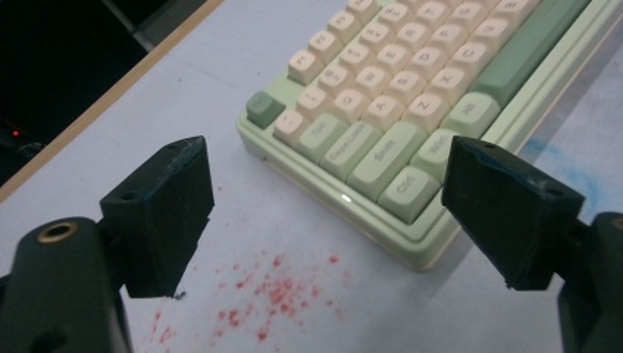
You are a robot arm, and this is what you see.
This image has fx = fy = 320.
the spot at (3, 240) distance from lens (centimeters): 29
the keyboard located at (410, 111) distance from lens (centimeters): 15
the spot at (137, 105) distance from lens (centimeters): 34
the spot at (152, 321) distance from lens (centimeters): 18
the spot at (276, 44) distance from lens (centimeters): 29
